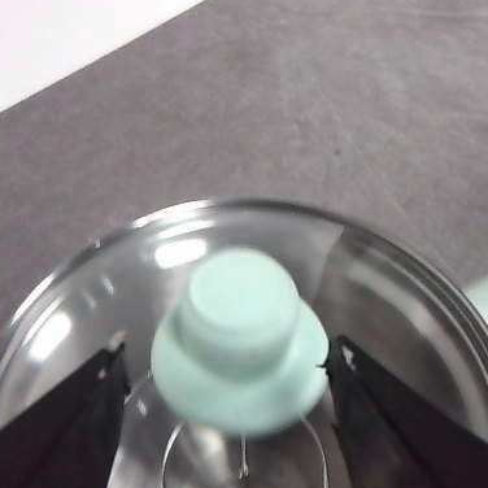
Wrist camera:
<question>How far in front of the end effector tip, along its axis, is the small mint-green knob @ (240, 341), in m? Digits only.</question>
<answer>0.019</answer>
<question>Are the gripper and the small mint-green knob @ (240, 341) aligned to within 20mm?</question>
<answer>Yep.</answer>
